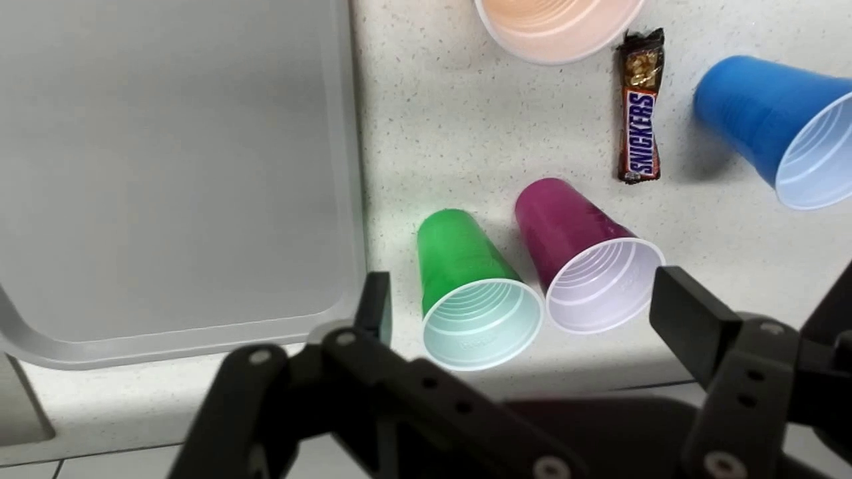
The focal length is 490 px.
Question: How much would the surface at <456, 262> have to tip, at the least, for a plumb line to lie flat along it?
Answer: 9 degrees.

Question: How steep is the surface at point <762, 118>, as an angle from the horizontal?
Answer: 81 degrees.

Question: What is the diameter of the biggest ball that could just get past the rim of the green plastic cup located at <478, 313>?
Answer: 0.085 m.

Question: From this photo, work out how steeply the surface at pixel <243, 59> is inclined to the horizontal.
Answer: 0 degrees.

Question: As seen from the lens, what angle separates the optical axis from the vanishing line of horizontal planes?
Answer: 53 degrees.

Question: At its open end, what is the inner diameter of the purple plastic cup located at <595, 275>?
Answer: 0.087 m.

